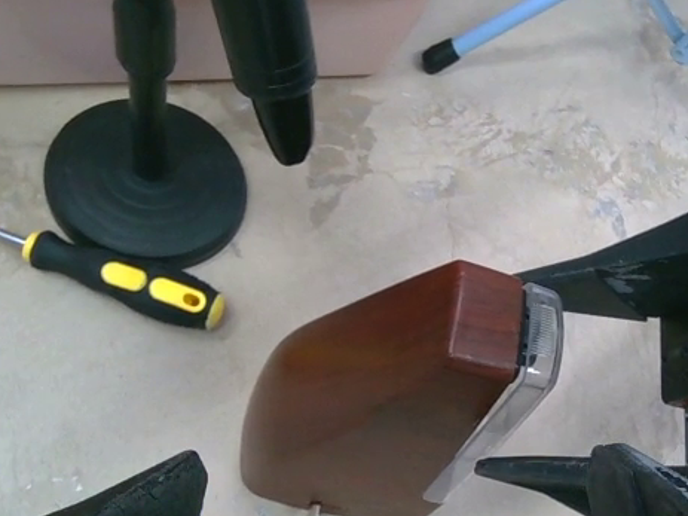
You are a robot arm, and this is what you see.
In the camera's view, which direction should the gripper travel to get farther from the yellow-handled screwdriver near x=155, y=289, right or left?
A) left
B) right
B
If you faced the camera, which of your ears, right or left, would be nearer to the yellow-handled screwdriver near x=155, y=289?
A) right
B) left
A
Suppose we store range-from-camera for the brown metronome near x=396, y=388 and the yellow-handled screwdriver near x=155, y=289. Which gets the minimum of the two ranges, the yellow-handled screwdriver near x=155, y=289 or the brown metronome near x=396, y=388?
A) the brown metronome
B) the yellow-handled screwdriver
A
